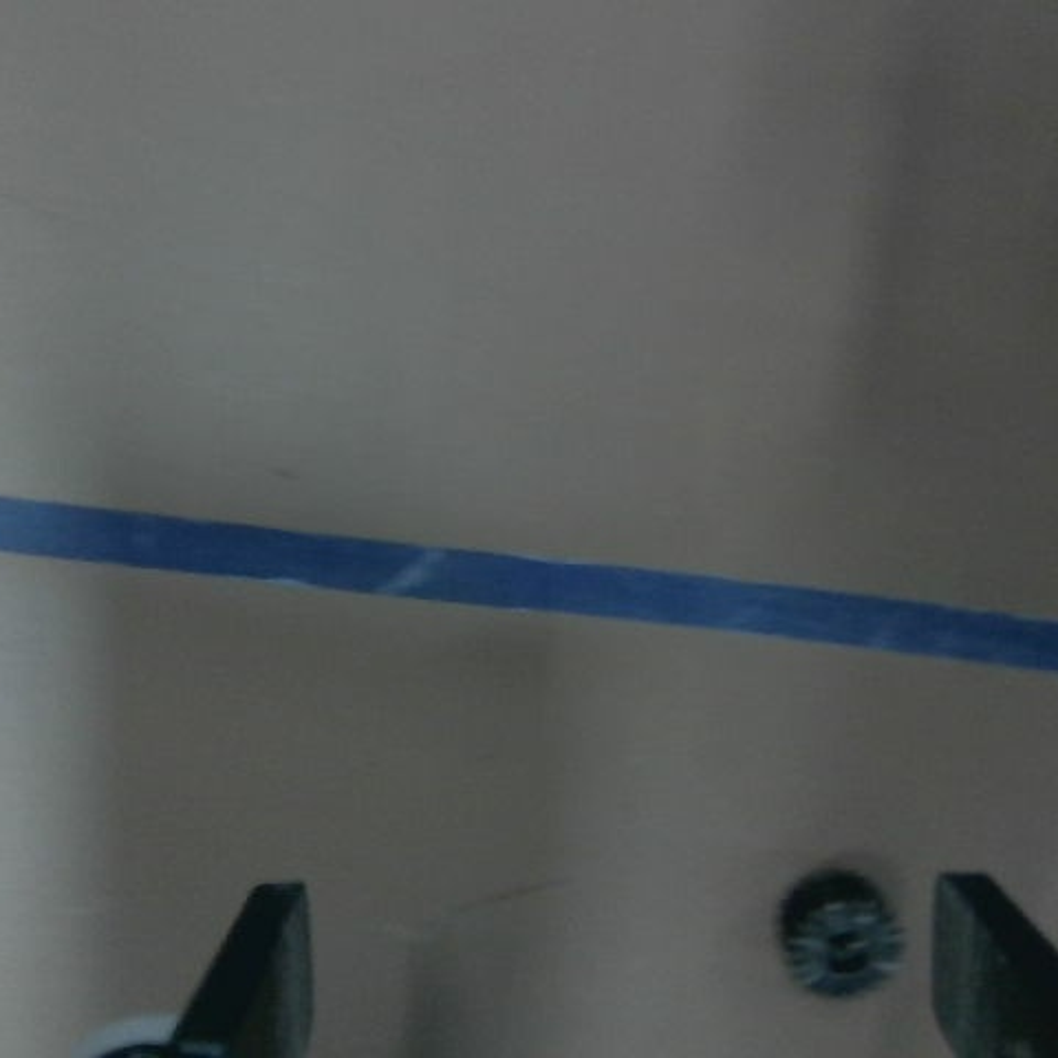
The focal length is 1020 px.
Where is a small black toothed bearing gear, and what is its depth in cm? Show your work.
Position in the image: (840, 935)
Endpoints: (788, 958), (887, 909)
Size in pixels = √((887 − 788)² + (958 − 909)²) = 110 px
Actual size ≈ 2.1 cm
Depth = focal length × actual size ÷ size in pixels = 1020 × 2.1 ÷ 110 = 19.5 cm
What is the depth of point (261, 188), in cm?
16.9
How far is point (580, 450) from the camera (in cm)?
18.0
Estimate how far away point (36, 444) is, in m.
0.18
